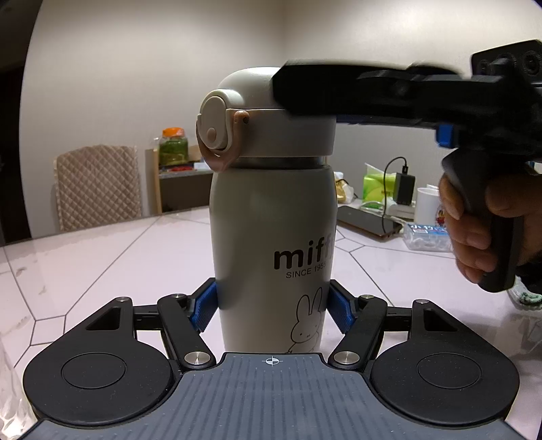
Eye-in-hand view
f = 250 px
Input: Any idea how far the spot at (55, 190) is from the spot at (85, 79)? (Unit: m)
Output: 0.585 metres.
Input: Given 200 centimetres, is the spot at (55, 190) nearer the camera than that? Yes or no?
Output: Yes.
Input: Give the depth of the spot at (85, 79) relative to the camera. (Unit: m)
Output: 0.868 metres.
